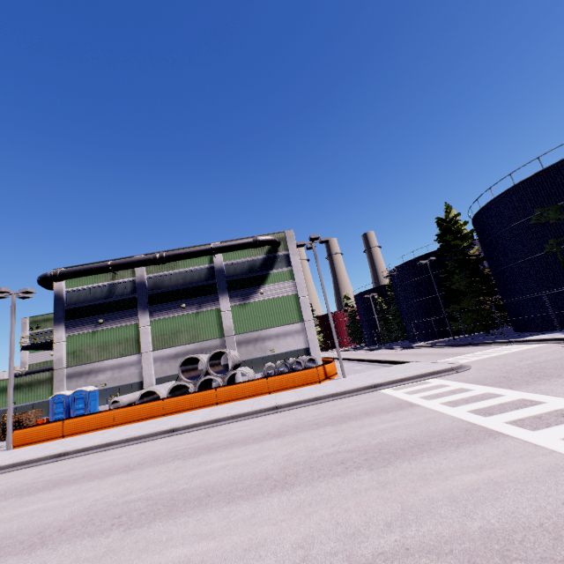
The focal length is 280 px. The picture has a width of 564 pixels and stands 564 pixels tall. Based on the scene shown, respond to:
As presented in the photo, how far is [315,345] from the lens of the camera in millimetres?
27844

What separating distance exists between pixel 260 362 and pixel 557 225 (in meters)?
26.8

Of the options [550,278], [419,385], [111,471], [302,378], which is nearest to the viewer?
[111,471]

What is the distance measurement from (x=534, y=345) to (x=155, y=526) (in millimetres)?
22685

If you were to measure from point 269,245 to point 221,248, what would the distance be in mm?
4846

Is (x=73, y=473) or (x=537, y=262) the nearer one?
(x=73, y=473)

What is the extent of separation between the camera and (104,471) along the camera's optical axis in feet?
31.8

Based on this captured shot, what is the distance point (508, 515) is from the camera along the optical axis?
3.86 m

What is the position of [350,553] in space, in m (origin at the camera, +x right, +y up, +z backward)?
(0.90, -3.60, -3.74)

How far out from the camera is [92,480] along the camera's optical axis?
8922mm

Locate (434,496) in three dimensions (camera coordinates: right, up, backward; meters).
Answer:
(2.49, -3.49, -4.59)

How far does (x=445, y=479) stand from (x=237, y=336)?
24.2m

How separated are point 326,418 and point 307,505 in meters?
5.87

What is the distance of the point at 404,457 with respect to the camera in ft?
20.2

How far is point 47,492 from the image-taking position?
343 inches

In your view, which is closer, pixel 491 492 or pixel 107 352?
pixel 491 492

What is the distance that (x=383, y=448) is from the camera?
6902 mm

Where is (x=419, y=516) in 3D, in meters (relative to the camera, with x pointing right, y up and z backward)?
(2.03, -3.48, -4.18)

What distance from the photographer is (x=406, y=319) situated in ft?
150

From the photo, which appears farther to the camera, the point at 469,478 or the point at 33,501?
the point at 33,501

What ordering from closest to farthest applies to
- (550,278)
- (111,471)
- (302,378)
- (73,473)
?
1. (111,471)
2. (73,473)
3. (302,378)
4. (550,278)

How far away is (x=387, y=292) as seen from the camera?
188ft

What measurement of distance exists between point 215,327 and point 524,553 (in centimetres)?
2665
